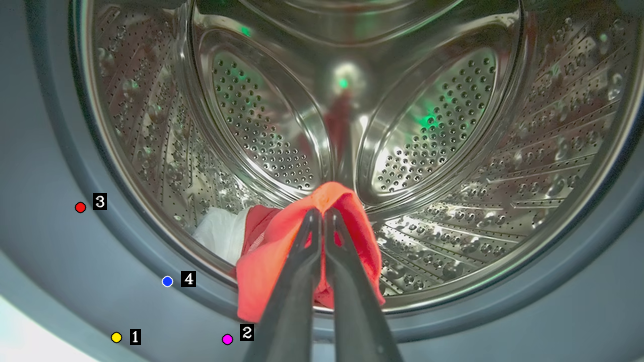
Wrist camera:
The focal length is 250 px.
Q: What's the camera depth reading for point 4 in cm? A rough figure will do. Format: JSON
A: {"value_cm": 17}
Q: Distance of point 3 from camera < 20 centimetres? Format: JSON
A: {"value": true}
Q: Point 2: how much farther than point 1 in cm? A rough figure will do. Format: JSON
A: {"value_cm": 4}
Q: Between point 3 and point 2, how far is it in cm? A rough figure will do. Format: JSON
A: {"value_cm": 13}
